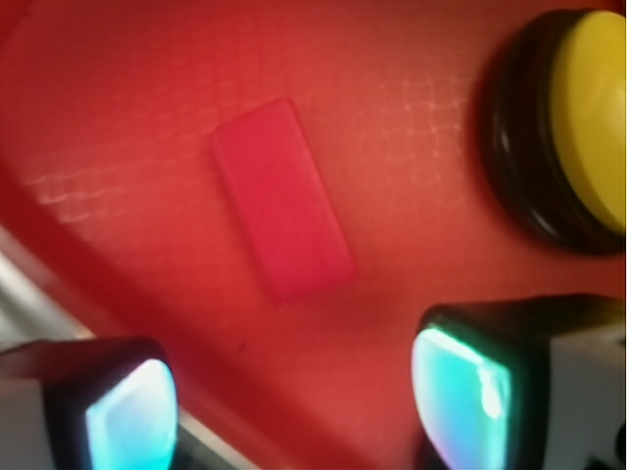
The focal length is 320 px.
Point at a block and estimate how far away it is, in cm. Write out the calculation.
Pixel: (282, 200)
Endpoints: (245, 114), (317, 294)
Apparent size = √((317 − 245)² + (294 − 114)²) = 194 px
True size ≈ 6.0 cm
Depth = focal length × true size / apparent size = 320 × 6.0 / 194 = 9.9 cm
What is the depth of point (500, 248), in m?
0.112
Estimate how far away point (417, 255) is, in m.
0.113
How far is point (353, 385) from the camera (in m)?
0.117
